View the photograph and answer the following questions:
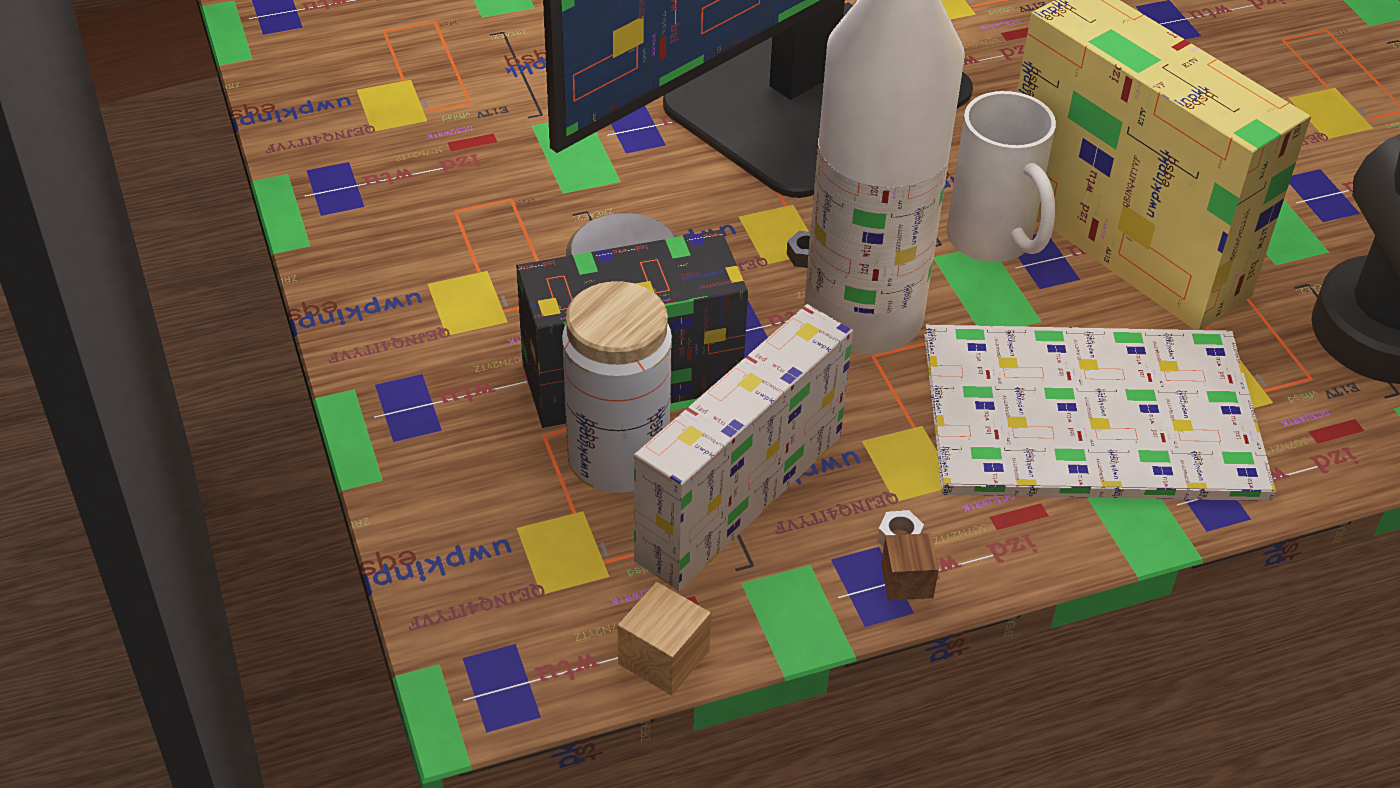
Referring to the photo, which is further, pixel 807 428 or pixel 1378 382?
pixel 1378 382

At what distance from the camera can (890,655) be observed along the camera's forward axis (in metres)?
1.155

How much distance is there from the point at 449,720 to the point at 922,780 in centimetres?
104.9

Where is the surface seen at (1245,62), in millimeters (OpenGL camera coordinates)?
(463, 282, -1578)

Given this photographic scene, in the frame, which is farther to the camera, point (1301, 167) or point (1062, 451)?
point (1301, 167)

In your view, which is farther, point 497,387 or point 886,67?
point 497,387

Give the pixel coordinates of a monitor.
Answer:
(683, 44)

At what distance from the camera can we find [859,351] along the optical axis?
1326mm

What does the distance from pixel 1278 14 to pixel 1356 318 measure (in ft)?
1.385

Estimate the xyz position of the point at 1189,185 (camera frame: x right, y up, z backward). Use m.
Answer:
(0.339, 0.145, -1.288)

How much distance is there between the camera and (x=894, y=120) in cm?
117.5

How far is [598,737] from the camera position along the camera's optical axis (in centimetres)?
110.8

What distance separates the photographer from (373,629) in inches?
85.57

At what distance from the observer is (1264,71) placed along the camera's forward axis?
157.0 centimetres

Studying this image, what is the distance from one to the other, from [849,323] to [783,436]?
0.152 meters

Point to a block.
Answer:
(664, 638)

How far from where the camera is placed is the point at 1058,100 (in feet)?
4.436

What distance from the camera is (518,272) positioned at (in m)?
1.237

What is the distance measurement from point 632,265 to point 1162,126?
37.9 centimetres
